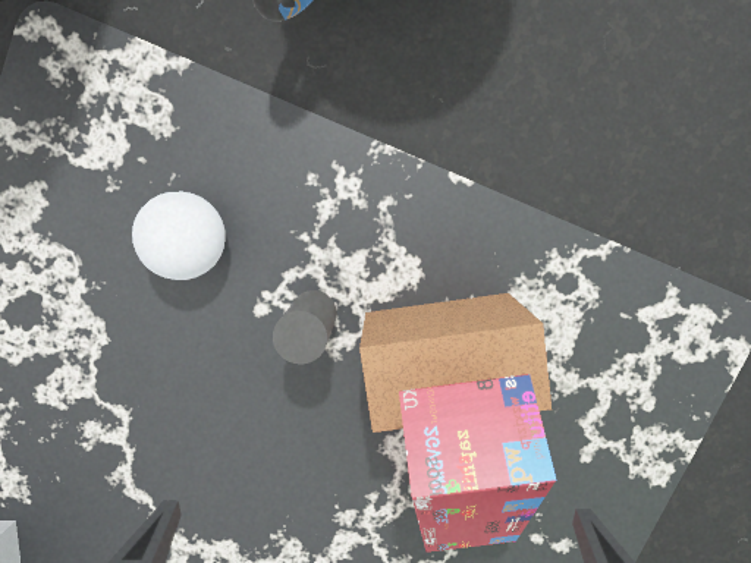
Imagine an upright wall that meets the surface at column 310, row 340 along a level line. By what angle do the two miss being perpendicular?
0 deg
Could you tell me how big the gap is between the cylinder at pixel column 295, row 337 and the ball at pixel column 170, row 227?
39 mm
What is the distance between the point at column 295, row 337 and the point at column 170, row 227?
70 mm
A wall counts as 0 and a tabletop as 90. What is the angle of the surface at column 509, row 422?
49 deg
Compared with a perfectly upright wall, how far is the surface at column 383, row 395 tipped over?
90 deg
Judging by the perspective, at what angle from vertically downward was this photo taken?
9 deg
